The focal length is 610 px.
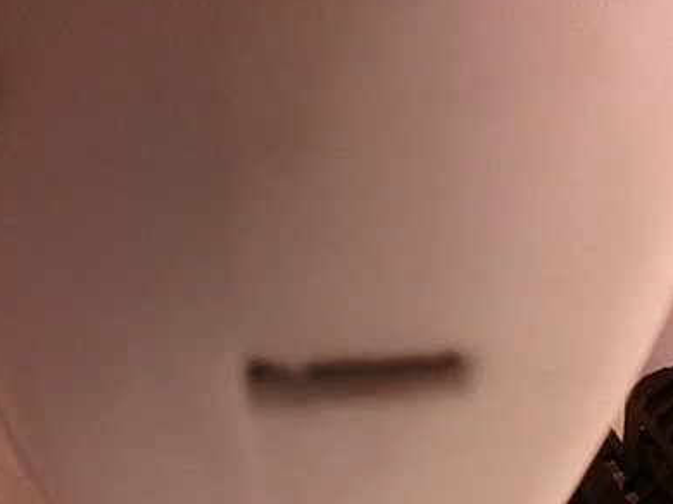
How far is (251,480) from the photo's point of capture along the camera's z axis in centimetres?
4.6

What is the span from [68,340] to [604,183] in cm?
3.9

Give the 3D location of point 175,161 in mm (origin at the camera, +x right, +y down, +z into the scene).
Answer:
(-10, -6, 36)

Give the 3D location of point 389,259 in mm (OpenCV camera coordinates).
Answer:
(3, 1, 40)

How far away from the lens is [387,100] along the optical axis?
1.42 inches

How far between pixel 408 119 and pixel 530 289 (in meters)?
0.01

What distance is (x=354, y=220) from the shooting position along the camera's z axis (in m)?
0.04

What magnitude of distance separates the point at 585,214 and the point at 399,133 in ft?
0.05

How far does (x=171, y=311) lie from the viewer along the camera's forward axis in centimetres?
4.0

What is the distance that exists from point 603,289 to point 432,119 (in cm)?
1.8

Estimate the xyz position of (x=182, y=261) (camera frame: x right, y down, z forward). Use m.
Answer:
(-0.010, 0.001, 0.039)

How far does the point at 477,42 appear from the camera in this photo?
0.116ft

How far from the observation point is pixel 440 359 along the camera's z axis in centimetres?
4.3

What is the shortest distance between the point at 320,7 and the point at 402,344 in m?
0.02

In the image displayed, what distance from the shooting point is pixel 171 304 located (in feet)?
0.13

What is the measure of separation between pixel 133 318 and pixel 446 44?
27 mm

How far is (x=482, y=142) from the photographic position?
38 millimetres

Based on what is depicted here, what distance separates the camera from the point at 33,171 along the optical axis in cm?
3.6
